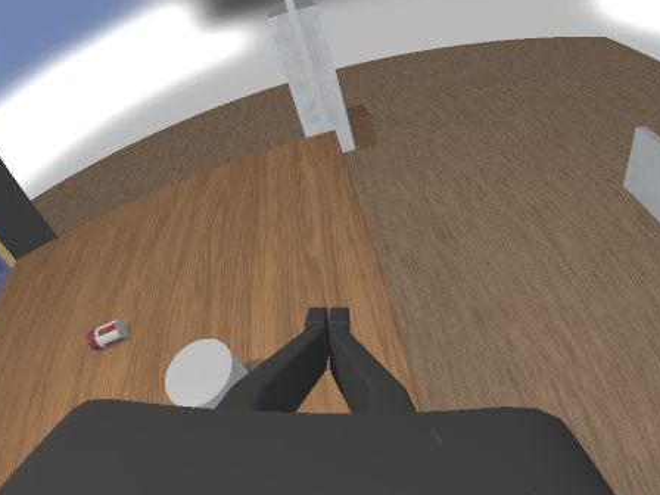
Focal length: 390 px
Question: Tool frame: the spot at pixel <285, 196>'s up/down offset from the tool axis? Use a full sentence.
Answer: Relative to where the jaws point in the wrist view, the spot at pixel <285, 196> is 0.031m up.

Question: Tool frame: the battery's up/down offset from the tool axis? Use a full sentence.
Answer: Relative to where the jaws point in the wrist view, the battery is 0.104m down.

Question: Tool frame: the cylinder's up/down offset from the tool axis? Use a full sentence.
Answer: Relative to where the jaws point in the wrist view, the cylinder is 0.073m down.

Question: Euclidean distance, fingertips → the spot at pixel <118, 295>? Use a full sentence.
Answer: The distance separating the spot at pixel <118, 295> from the fingertips is 0.442m.

